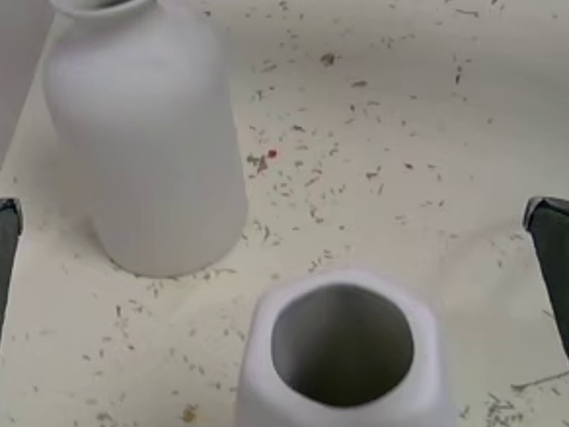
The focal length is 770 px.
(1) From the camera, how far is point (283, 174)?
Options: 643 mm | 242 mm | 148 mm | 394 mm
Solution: 394 mm
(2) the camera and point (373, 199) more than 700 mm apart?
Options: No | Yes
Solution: No
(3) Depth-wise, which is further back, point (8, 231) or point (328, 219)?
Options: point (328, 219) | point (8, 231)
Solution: point (328, 219)
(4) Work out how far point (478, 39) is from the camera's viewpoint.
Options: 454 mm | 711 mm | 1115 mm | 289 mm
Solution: 454 mm
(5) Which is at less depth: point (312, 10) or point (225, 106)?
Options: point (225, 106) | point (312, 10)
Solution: point (225, 106)
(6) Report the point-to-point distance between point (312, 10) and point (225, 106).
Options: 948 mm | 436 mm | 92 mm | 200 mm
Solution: 200 mm
